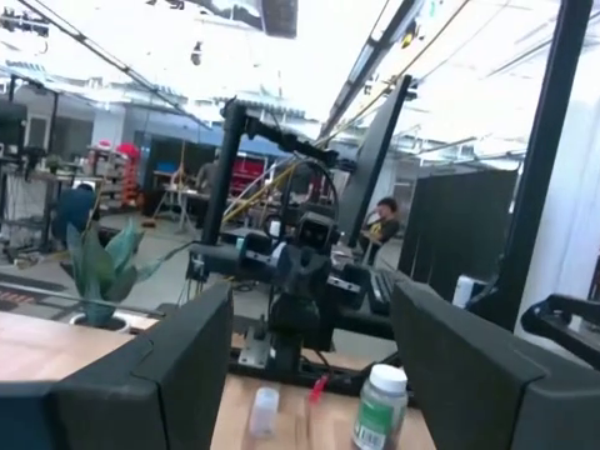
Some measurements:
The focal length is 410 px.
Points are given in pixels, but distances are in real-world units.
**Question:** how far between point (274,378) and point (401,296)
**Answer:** Around 67.1 cm

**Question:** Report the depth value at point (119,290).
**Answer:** Around 62.0 cm

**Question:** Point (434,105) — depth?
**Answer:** Around 433.4 cm

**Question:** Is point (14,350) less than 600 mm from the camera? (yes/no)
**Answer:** Yes

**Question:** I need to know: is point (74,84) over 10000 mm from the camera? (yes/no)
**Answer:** No

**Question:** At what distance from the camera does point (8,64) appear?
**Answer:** Around 435.3 cm

